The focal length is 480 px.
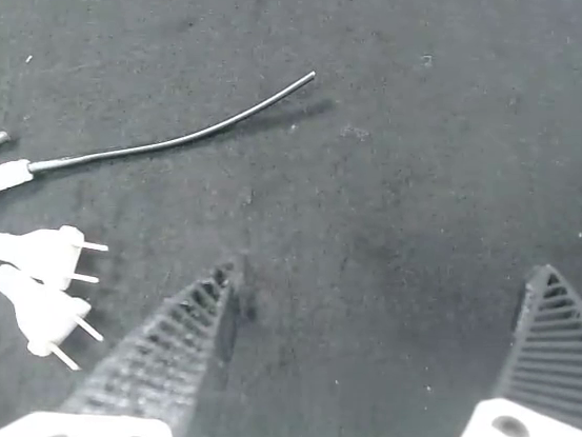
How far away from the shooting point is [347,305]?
182 mm

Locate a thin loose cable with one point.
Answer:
(177, 141)

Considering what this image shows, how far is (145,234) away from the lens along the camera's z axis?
19.7 cm

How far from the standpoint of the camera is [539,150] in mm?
193

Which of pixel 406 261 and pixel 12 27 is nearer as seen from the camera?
pixel 406 261

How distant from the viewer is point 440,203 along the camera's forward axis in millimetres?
190

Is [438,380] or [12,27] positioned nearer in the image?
[438,380]

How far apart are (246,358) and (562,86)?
0.559 feet

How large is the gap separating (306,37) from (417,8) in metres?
0.052

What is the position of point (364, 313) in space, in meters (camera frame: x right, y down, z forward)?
(0.028, 0.036, 0.181)

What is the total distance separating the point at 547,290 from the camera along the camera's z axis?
10.9 cm

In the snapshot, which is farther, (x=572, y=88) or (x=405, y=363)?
(x=572, y=88)

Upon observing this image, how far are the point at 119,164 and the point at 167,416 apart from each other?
0.147 m

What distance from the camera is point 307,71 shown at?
212mm

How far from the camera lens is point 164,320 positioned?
0.103 meters

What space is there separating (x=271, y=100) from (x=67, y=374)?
132 millimetres

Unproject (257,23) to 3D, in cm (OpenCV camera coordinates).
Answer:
(-1.6, -9.1, 22.1)

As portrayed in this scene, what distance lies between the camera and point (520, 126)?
19.6 centimetres
